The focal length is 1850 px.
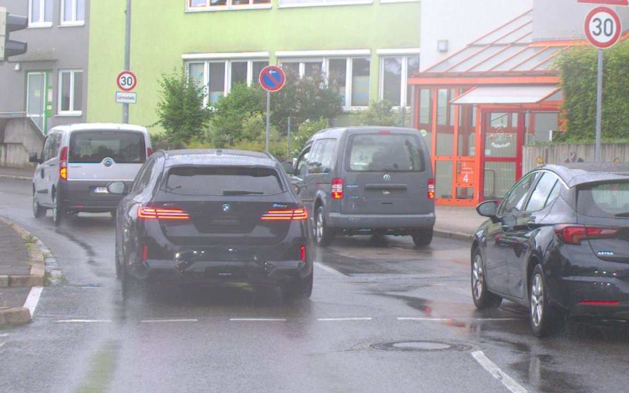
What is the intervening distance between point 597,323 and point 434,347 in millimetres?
1281

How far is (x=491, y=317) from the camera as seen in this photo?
17.0 m

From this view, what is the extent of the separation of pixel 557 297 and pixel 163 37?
46534mm

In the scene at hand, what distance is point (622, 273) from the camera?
1426 cm

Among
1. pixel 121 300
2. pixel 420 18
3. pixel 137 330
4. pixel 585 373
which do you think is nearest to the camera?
pixel 585 373

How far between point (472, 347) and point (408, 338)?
0.72m

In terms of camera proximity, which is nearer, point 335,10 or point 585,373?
point 585,373

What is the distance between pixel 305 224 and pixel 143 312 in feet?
5.71

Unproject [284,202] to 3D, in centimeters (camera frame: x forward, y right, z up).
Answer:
(1743, -28, -6)

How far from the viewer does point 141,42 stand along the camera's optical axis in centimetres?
6140

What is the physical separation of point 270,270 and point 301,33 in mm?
39755

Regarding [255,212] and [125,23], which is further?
[125,23]

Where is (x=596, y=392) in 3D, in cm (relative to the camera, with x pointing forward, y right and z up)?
(1430, 219, -151)

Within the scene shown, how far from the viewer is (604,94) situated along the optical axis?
33794 mm

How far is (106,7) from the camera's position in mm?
66460

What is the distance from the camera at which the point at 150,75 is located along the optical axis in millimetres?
53143

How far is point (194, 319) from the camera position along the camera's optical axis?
1713 cm

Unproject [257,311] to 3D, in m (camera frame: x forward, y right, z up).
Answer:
(17.32, -0.54, -1.07)

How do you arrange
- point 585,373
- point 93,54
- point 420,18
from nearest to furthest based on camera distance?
point 585,373, point 420,18, point 93,54

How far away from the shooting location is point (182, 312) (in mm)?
17083

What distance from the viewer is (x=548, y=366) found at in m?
14.3

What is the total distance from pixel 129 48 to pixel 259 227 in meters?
45.1

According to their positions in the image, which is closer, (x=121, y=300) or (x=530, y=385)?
(x=530, y=385)
